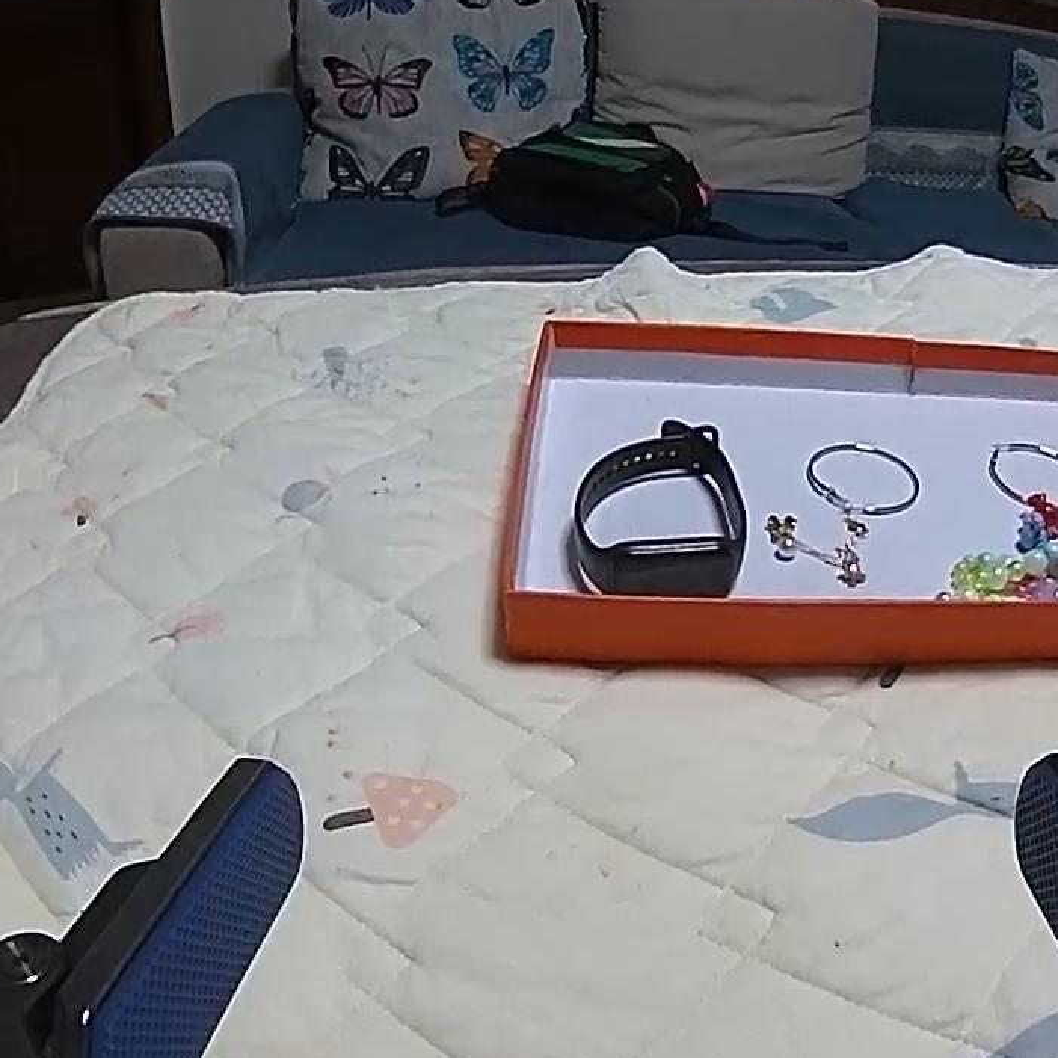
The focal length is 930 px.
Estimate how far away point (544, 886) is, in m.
0.234
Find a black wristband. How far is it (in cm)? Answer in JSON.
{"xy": [664, 568], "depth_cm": 31.6}
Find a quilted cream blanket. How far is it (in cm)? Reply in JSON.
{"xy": [655, 1052], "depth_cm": 19.6}
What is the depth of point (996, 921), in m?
0.226
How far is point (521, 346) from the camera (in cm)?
48.3
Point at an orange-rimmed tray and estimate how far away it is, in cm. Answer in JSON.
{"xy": [782, 391], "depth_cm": 45.0}
